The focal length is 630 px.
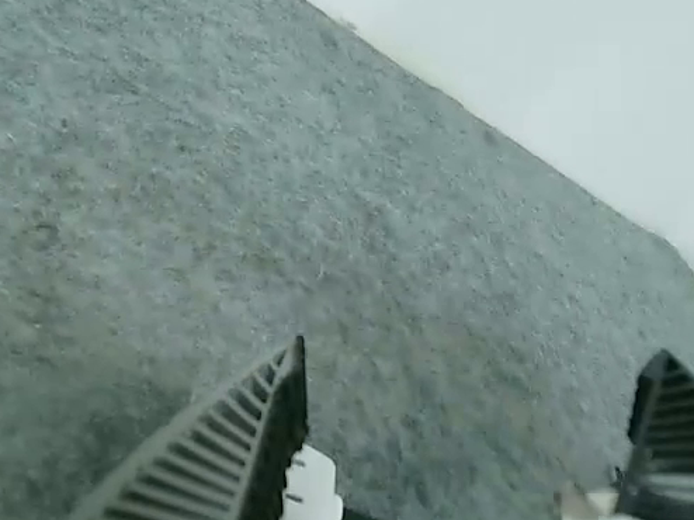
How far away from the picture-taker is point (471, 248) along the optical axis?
40.5 cm

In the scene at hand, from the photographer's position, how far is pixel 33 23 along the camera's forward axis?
0.260m

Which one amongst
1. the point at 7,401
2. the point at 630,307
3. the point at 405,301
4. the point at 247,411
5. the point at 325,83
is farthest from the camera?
the point at 630,307

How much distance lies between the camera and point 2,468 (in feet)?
0.559

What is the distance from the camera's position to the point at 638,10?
1.563ft

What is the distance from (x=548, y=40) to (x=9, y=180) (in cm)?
41.1

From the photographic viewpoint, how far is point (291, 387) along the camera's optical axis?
0.364ft

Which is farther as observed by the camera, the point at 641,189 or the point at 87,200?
the point at 641,189

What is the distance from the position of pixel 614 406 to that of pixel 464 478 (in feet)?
0.605

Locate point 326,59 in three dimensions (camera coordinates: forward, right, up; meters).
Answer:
(0.413, -0.013, 0.131)

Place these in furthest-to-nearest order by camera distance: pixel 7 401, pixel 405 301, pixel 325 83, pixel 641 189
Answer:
pixel 641 189 > pixel 325 83 > pixel 405 301 > pixel 7 401

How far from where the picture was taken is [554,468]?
336mm

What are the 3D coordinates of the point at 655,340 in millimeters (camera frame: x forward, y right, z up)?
(532, 262, -69)

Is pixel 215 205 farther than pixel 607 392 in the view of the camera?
No

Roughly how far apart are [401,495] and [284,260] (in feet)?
0.361

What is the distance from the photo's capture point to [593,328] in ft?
1.526

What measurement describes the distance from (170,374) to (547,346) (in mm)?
265

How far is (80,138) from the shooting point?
24.5 centimetres

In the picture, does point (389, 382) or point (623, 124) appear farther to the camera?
point (623, 124)

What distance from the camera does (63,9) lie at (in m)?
0.277

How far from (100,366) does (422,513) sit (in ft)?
0.459

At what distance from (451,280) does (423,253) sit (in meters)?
0.024

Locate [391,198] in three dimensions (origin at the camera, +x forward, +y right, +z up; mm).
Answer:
(373, 26, 36)
